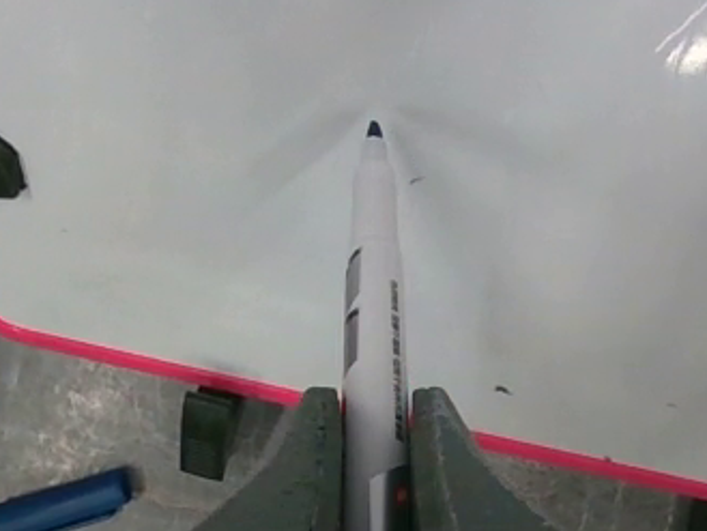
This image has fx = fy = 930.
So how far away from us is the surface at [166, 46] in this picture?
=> 19.7 cm
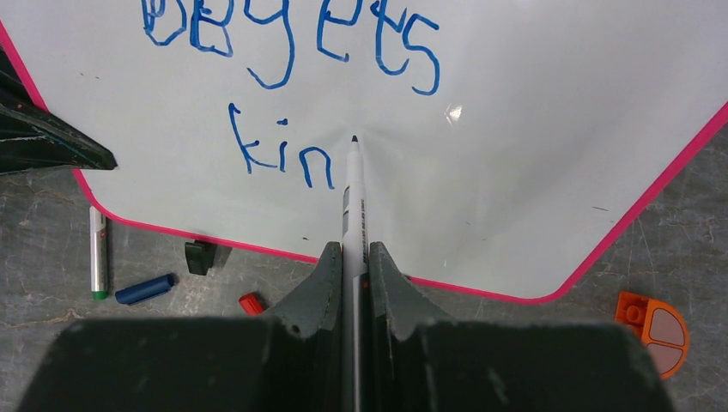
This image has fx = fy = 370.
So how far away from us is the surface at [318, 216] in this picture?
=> 24.5 cm
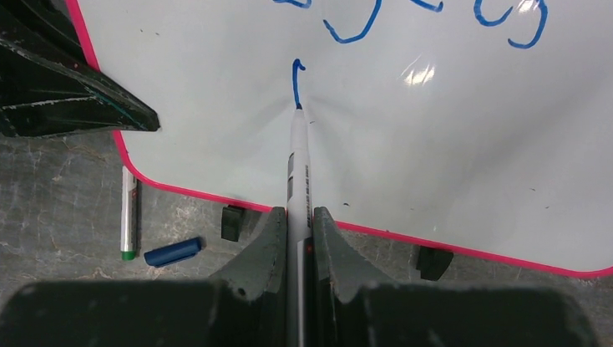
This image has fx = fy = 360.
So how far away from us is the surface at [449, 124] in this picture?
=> 18.8 cm
